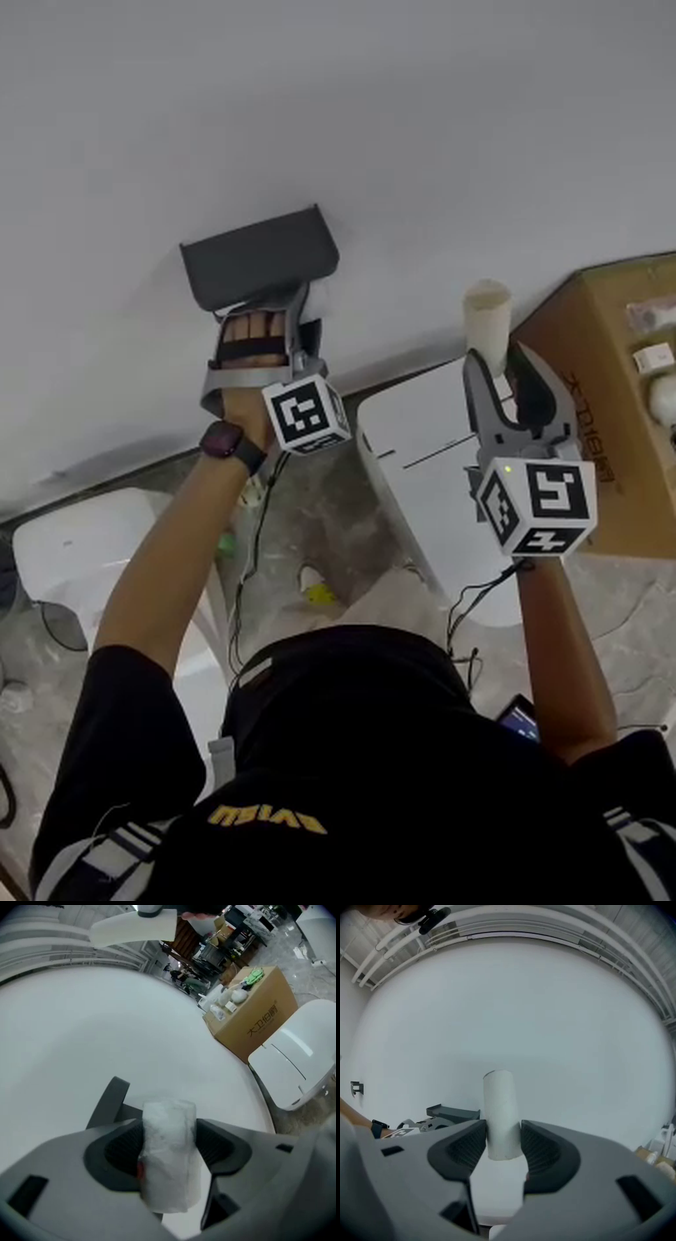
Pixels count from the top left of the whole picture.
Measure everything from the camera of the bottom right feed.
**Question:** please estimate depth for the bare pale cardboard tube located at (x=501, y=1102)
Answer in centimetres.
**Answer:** 11.0 cm.

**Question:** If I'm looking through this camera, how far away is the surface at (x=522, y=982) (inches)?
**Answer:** 16.0 in.

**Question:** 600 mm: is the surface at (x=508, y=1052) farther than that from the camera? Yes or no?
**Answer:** No.

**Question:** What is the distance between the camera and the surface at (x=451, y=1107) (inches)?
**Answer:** 13.6 in.

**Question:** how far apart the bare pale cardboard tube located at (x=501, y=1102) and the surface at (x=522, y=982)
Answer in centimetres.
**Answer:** 59.5 cm.

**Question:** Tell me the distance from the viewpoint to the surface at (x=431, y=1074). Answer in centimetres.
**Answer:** 35.6 cm.

